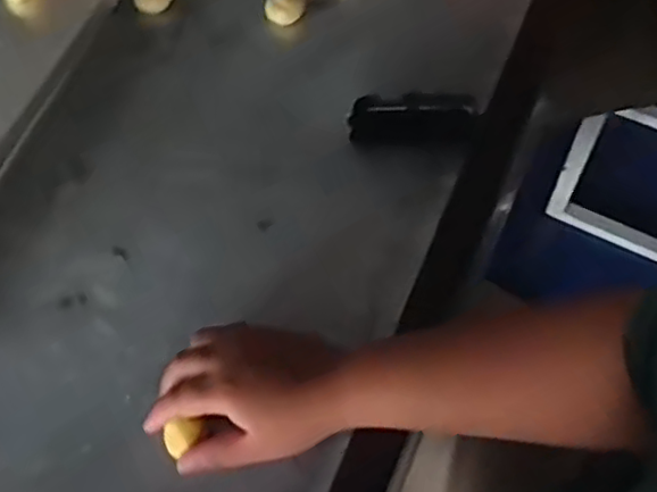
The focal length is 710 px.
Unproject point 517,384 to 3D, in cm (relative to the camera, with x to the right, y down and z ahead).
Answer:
(13.0, 9.4, 50.9)

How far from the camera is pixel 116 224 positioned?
0.625 metres

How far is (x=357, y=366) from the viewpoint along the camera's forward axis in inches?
21.37

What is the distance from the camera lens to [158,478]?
0.537 m

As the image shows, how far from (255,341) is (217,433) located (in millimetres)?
70

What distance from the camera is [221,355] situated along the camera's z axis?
1.746 ft

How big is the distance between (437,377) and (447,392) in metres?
0.013

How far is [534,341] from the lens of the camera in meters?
0.523

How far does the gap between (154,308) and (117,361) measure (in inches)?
1.97

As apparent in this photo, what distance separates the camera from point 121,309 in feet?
1.946

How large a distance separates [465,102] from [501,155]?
68 millimetres

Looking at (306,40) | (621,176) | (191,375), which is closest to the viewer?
(191,375)

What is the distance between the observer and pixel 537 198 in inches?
51.61

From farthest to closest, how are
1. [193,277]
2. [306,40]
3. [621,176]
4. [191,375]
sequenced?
[621,176] → [306,40] → [193,277] → [191,375]

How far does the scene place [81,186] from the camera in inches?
24.59

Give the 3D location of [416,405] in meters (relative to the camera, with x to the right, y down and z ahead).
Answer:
(0.062, 0.111, 0.522)

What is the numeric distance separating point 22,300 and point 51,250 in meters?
0.048

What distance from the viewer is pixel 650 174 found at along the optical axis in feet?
4.139

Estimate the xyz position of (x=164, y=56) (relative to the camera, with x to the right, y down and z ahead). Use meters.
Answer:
(-0.164, -0.190, 0.690)

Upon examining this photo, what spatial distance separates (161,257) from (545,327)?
31.3 cm

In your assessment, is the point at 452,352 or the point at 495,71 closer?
the point at 452,352

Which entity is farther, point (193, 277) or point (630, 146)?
point (630, 146)

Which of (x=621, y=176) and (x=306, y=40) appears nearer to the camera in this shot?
(x=306, y=40)
